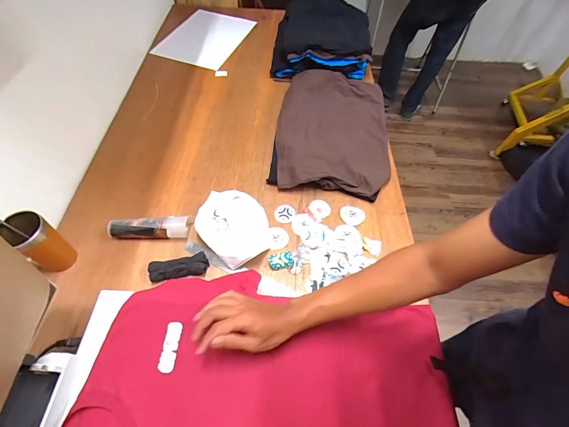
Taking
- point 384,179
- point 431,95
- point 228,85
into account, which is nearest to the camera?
point 384,179

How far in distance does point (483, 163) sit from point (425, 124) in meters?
0.510

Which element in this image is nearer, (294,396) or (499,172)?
(294,396)

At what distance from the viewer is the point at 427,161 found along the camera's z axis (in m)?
2.059

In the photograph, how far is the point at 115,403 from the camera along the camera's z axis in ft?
1.468

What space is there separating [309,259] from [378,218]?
0.230 metres

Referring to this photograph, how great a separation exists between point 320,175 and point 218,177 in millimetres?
287

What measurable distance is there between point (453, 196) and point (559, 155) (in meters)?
1.824

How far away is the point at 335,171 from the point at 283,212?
18.0 cm

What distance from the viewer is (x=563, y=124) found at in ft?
6.903

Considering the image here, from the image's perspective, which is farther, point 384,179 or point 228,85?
point 228,85

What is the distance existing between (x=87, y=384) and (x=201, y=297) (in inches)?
8.21

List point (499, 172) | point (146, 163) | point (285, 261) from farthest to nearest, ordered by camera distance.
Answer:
point (499, 172) → point (146, 163) → point (285, 261)

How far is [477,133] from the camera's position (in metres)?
2.255

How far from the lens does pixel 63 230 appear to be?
0.720 metres

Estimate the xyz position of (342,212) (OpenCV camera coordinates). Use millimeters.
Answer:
(156, -4, 784)

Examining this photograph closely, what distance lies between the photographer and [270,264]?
2.246 feet

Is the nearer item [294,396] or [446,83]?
[294,396]

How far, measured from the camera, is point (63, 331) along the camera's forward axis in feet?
1.946

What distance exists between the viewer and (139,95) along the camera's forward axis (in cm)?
101.5

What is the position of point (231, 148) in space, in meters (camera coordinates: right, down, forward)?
(-0.161, -0.198, 0.883)

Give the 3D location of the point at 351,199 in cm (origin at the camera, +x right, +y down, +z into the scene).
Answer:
(18.8, -4.0, 81.3)

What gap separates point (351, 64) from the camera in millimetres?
1043
